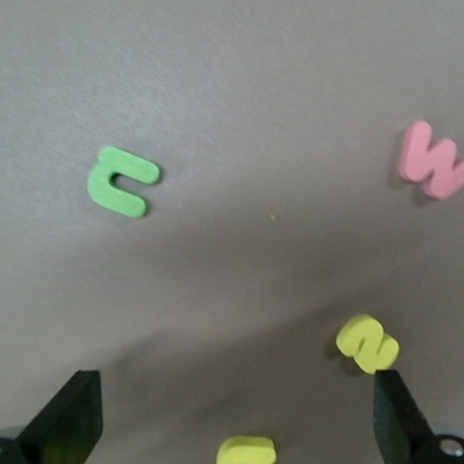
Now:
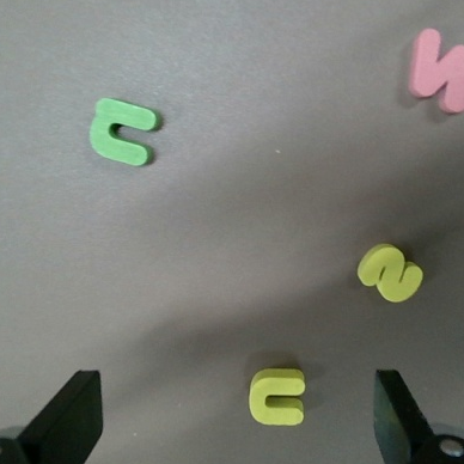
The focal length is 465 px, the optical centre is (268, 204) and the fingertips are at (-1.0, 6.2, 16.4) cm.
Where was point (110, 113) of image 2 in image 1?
[113, 161]
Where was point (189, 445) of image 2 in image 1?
out of view
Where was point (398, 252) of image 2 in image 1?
[378, 325]
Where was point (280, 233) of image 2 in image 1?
[266, 296]
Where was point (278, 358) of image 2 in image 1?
[250, 425]
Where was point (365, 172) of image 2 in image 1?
[352, 245]
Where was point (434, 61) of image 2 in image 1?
[424, 150]
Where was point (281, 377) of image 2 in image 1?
[252, 445]
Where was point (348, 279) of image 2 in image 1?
[326, 347]
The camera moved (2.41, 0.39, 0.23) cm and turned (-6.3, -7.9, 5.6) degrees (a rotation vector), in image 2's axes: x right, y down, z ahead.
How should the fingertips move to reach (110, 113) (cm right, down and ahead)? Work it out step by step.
In image 1: (113, 161)
Lens distortion: small
With the camera's turn undone = (113, 161) rotated by (6.3, 7.9, -5.6) degrees = (174, 123)
Parallax in x = 174 − 110 = 64 px
Pixels from centre = 174 − 268 = -94 px
Depth = (focal length × move right − pixels from centre × move ahead) / parallax = (465 × 2.41 − (-94) × 0.23) / 64 = (1120.65 − (-21.62)) / 64 = 1142.27 / 64 = 17.8 cm
Right of the camera = (x − centre x) × depth / focal length = (110 − 268) × 17.8 / 465 = -6.0 cm
Down from the camera = (y − centre y) × depth / focal length = (113 − 204) × 17.8 / 465 = -3.5 cm
From the fingertips = (right, down, depth) − fingertips = (-6.0, -3.5, 17.8) − (-1.0, 6.2, 16.4) = (-5.0, -9.7, 1.4) cm
Between the fingers? no
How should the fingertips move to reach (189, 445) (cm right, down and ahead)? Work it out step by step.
In image 1: out of view, so can't triangulate
Estimated depth ≈ 21.3 cm
Right of the camera = (x − centre x) × depth / focal length = (189 − 268) × 21.3 / 465 = -3.6 cm
Down from the camera = (y − centre y) × depth / focal length = (445 − 204) × 21.3 / 465 = 11.0 cm
From the fingertips = (right, down, depth) − fingertips = (-3.6, 11.0, 21.3) − (-1.0, 6.2, 16.4) = (-2.6, 4.8, 4.9) cm
Between the fingers? no
